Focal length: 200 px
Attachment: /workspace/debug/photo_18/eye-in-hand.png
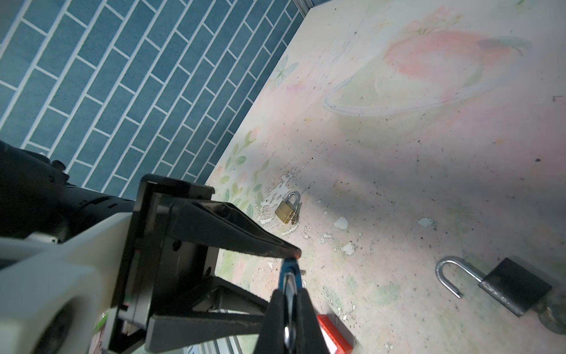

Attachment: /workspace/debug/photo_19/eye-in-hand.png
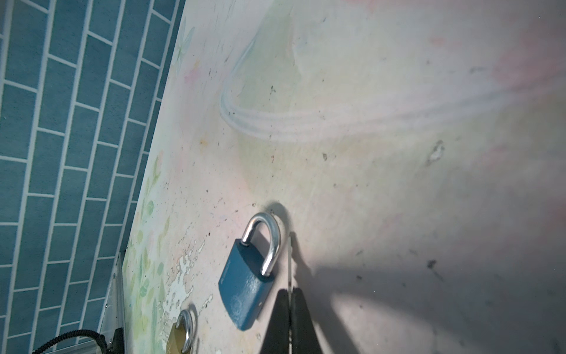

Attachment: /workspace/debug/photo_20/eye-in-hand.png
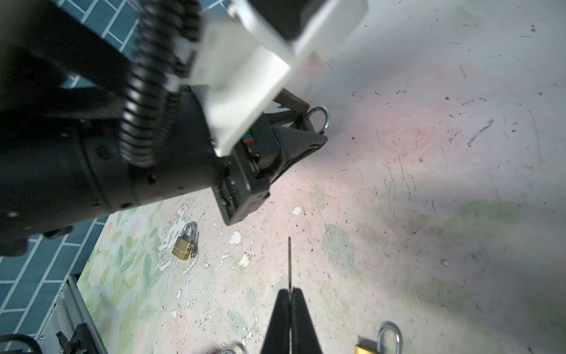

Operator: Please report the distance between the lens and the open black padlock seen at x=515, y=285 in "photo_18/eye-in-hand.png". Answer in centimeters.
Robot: 15.8 cm
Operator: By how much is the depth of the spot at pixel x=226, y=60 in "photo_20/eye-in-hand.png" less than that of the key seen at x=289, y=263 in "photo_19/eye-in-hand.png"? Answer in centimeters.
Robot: 2.5 cm
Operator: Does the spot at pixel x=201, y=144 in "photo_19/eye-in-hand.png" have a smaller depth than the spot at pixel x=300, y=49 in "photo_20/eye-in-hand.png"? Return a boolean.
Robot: False
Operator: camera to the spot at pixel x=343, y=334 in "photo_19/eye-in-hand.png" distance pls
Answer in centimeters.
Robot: 8.5 cm
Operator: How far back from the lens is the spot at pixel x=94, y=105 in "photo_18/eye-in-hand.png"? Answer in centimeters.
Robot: 49.3 cm
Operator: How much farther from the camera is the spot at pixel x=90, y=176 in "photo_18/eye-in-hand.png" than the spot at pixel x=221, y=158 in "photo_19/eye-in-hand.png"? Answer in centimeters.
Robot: 35.3 cm
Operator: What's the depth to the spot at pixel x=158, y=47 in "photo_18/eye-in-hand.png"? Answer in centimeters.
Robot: 51.8 cm
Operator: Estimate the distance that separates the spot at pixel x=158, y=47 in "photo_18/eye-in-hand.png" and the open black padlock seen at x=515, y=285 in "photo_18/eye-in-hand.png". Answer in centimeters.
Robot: 75.2 cm
